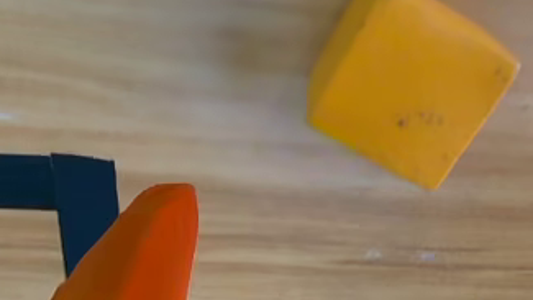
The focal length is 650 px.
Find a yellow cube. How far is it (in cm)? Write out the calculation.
Location: (409, 74)
Edge pixels: (361, 151), (449, 11)
Apparent size = sqrt((449 - 361)^2 + (151 - 11)^2) = 165 px
Actual size: about 4.0 cm
Depth = focal length * actual size / apparent size = 650 * 4.0 / 165 = 15.8 cm
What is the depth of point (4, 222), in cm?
21.1
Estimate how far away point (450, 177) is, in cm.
21.2
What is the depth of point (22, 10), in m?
0.18
